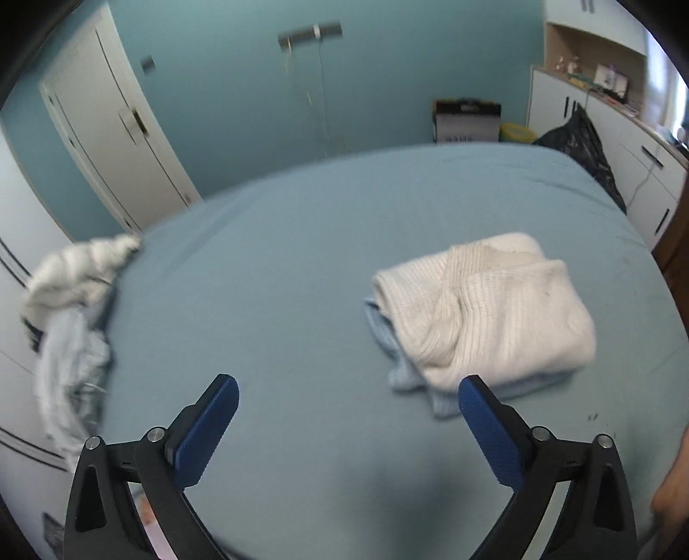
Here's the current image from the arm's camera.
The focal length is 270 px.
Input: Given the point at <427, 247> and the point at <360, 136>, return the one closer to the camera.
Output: the point at <427, 247>
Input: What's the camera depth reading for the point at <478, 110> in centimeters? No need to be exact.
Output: 144 centimetres
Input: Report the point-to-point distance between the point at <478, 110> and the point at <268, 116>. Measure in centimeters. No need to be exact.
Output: 153 centimetres
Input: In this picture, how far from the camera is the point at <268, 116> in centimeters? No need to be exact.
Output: 145 centimetres
